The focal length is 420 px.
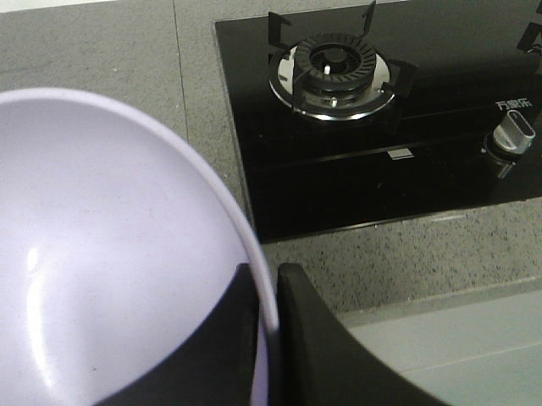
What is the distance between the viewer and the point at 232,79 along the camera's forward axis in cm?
58.0

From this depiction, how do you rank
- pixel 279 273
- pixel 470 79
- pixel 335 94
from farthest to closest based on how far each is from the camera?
pixel 470 79 → pixel 335 94 → pixel 279 273

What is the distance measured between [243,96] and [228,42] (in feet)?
0.417

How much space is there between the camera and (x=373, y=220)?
435mm

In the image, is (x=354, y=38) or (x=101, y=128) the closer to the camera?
(x=101, y=128)

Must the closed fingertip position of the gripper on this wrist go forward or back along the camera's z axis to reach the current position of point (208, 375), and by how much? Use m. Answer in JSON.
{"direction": "back", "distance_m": 0.055}

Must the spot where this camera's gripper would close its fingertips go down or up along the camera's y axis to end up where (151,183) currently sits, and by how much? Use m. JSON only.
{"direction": "up", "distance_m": 0.034}

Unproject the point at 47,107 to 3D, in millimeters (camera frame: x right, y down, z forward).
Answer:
(-82, -31, 155)

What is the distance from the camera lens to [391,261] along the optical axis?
1.351 ft

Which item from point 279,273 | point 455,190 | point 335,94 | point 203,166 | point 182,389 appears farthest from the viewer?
point 335,94

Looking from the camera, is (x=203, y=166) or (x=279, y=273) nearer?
(x=279, y=273)

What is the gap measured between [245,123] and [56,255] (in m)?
0.369

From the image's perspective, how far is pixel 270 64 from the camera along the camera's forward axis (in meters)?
0.588

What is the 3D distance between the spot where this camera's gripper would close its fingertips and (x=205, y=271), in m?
0.053

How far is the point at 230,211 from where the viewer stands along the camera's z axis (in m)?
0.124

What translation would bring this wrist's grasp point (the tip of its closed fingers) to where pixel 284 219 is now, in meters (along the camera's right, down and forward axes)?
(0.014, -0.002, 0.318)

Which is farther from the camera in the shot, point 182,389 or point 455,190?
point 455,190

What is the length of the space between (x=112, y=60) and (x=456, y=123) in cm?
48.2

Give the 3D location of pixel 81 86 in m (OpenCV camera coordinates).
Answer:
(-0.260, -0.146, 0.577)

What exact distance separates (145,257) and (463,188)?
0.388m

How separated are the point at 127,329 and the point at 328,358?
0.402ft

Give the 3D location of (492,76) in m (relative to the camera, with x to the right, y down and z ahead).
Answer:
(0.301, -0.159, 0.574)

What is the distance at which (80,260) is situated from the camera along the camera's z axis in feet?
0.587

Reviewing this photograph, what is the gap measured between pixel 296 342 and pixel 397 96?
0.521m

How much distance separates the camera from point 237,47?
2.057 ft

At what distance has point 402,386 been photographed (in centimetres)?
6.3

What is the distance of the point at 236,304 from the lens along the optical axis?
91mm
